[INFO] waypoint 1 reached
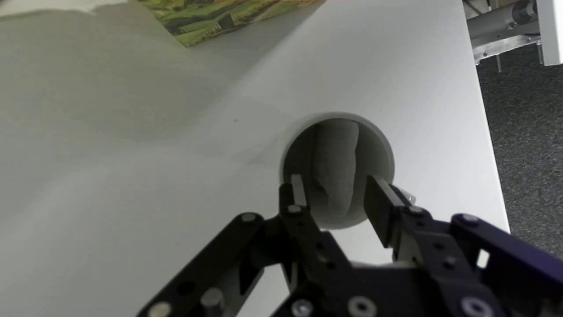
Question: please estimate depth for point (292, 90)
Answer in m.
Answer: Point (292, 90) lies at roughly 0.286 m from the camera.

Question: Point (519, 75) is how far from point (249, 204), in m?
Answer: The distance from point (249, 204) to point (519, 75) is 1.469 m.

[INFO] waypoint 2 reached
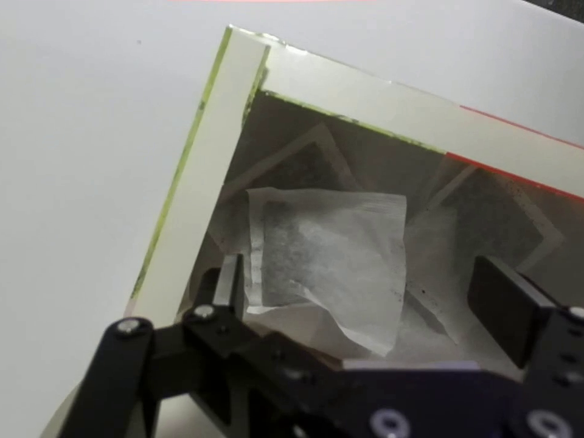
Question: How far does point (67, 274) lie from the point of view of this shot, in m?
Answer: The camera depth at point (67, 274) is 0.296 m.

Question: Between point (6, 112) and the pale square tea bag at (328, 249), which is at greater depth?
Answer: Seen from the camera, of point (6, 112) and the pale square tea bag at (328, 249) the further one is point (6, 112).

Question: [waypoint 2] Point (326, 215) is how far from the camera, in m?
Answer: The image puts point (326, 215) at a depth of 0.198 m.

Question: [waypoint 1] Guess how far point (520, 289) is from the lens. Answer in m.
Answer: The z-distance from the camera to point (520, 289) is 0.105 m.

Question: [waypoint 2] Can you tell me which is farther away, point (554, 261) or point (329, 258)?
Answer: Looking at point (554, 261) and point (329, 258), the one further back is point (554, 261).

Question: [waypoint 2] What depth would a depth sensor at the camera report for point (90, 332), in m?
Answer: Point (90, 332) sits 0.300 m from the camera.

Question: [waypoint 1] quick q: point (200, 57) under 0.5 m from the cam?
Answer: yes

